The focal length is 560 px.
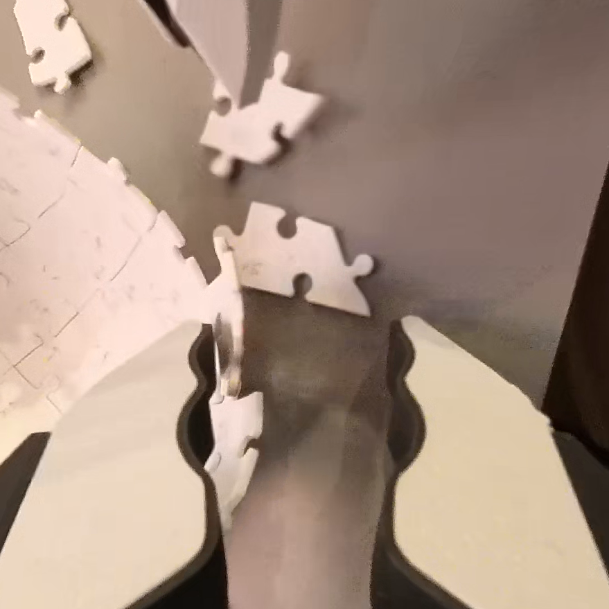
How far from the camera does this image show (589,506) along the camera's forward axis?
0.075 m

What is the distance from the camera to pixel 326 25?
6.34 inches

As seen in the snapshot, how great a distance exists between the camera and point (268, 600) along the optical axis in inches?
6.02

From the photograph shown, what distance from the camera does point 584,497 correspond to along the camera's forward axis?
0.077 metres

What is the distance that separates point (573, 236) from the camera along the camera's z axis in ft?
0.437

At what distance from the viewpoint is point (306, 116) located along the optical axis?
160 millimetres

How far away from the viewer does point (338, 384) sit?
151 mm

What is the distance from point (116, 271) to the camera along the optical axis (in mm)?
157

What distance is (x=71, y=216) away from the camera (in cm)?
15.3
